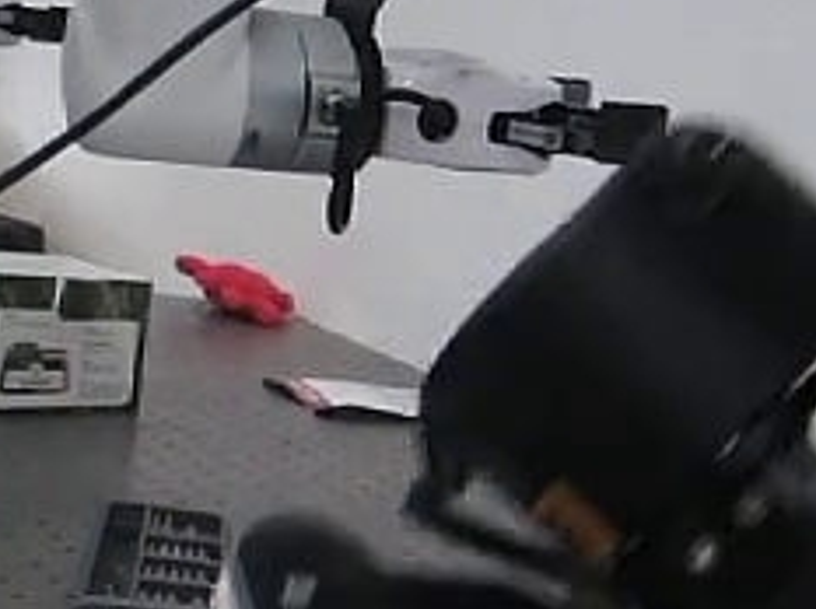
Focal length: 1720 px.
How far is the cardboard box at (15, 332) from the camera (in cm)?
110.6
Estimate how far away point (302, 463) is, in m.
1.14
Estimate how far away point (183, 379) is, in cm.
136.9
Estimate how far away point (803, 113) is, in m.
1.19
